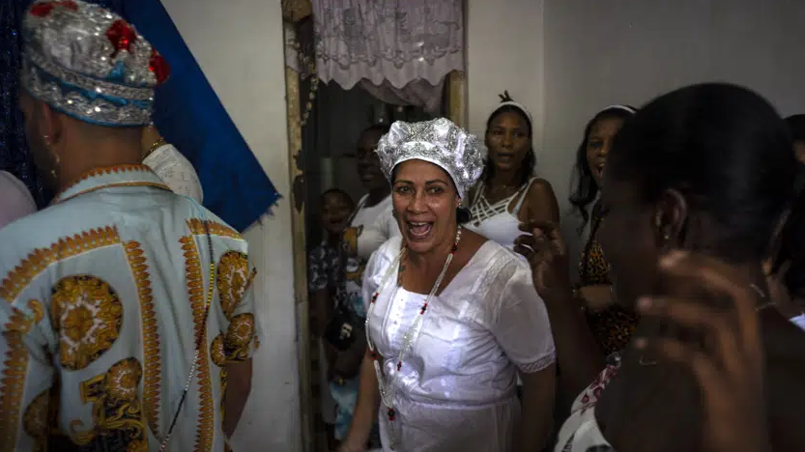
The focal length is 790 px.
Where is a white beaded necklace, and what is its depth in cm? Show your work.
Location: (406, 339)
Edges: (390, 445), (458, 227)
Span in pixels = √((458 − 390)² + (445 − 227)²) = 228 px
Actual span ≈ 54.6 cm
Depth = focal length × actual span / span in pixels = 790 × 54.6 / 228 = 189.2 cm
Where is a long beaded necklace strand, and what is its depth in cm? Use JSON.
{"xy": [185, 393], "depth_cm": 139.7}
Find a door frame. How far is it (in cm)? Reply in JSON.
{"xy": [297, 173], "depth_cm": 294.8}
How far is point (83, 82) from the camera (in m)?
1.309
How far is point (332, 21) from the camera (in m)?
2.917
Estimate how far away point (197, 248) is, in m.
1.413
